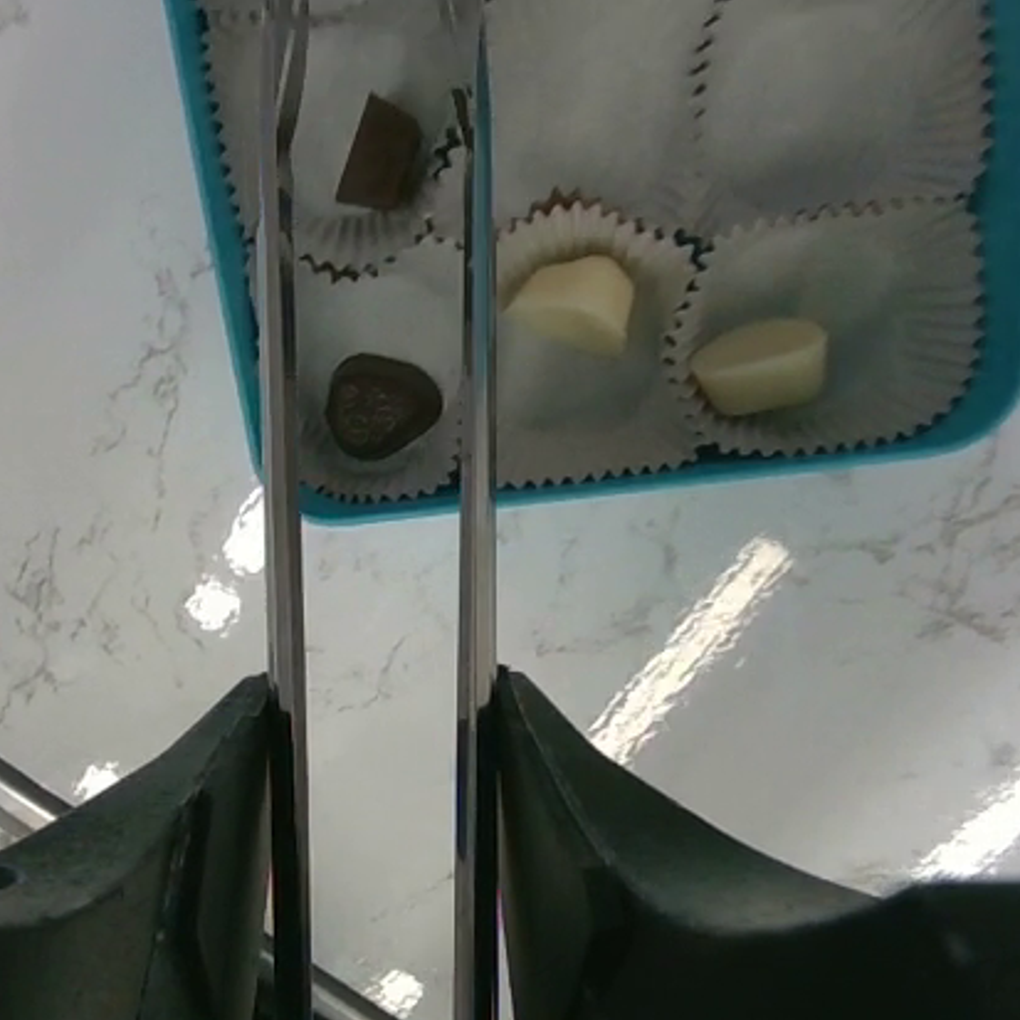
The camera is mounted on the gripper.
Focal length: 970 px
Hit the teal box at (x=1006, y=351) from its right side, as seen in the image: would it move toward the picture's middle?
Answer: yes
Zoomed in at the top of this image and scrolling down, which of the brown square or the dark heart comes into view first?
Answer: the brown square
